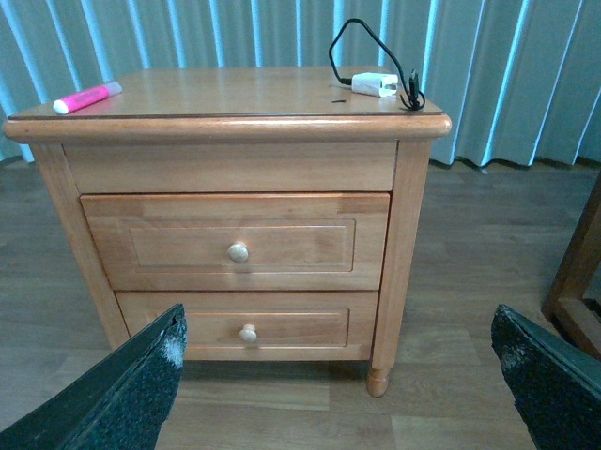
how far the marker from gripper fingers
I need it in inches. Round it.

18

